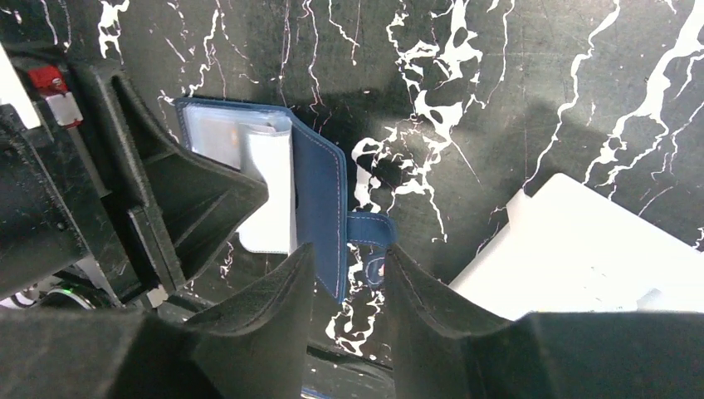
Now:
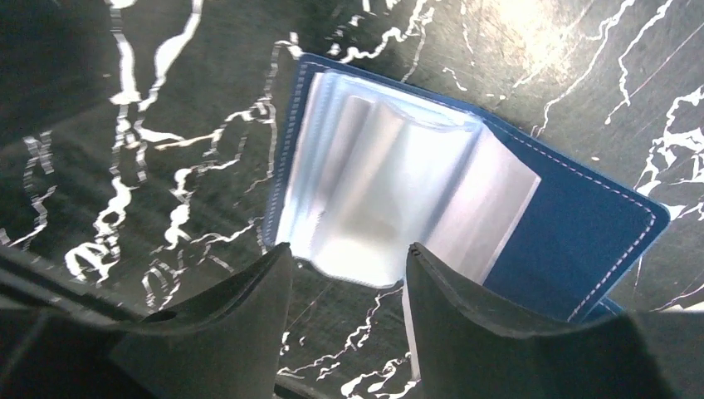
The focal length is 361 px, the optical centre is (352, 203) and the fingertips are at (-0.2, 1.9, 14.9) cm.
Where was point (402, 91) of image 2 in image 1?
[226, 108]
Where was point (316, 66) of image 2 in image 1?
[181, 103]
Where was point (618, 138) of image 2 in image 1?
[371, 71]
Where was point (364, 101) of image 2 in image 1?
[210, 121]
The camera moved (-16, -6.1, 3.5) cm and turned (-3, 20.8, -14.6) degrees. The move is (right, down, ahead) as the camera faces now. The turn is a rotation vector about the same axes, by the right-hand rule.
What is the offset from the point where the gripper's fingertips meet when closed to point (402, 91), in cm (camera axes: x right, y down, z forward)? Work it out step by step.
Match in image 1: (226, 108)
Lens distortion: small
Without the rotation = (226, 108) rotated by (3, -20.8, 14.6) degrees = (87, 9)
Disparity in x = 87 − 402 = -315 px
Pixels from centre = 87 − 352 = -265 px
Depth = (focal length × move right − pixels from centre × move ahead) ÷ disparity = (361 × (-16) − (-265) × 3.5) ÷ (-315) = (-5776 − (-927.5)) ÷ (-315) = -4848.5 ÷ (-315) = 15.4 cm
Right of the camera = (x − centre x) × depth ÷ focal length = (402 − 352) × 15.4 ÷ 361 = 2.1 cm
Down from the camera = (y − centre y) × depth ÷ focal length = (91 − 203) × 15.4 ÷ 361 = -4.8 cm
From the fingertips = (right, down, depth) − fingertips = (2.1, -4.8, 15.4) − (-0.2, 1.9, 14.9) = (2.3, -6.7, 0.5) cm
Would the fingertips close on that exact spot? no
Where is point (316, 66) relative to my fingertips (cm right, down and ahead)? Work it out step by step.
Match in image 1: (181, 103)
Lens distortion: small
Without the rotation = (181, 103) rotated by (3, -20.8, 14.6) degrees = (20, -22)
Disparity in x = 20 − 316 = -296 px
Pixels from centre = 20 − 352 = -332 px
Depth = (focal length × move right − pixels from centre × move ahead) ÷ disparity = (361 × (-16) − (-332) × 3.5) ÷ (-296) = (-5776 − (-1162)) ÷ (-296) = -4614 ÷ (-296) = 15.6 cm
Right of the camera = (x − centre x) × depth ÷ focal length = (316 − 352) × 15.6 ÷ 361 = -1.6 cm
Down from the camera = (y − centre y) × depth ÷ focal length = (66 − 203) × 15.6 ÷ 361 = -5.9 cm
From the fingertips = (right, down, depth) − fingertips = (-1.6, -5.9, 15.6) − (-0.2, 1.9, 14.9) = (-1.4, -7.8, 0.7) cm
Would the fingertips close on that exact spot? no
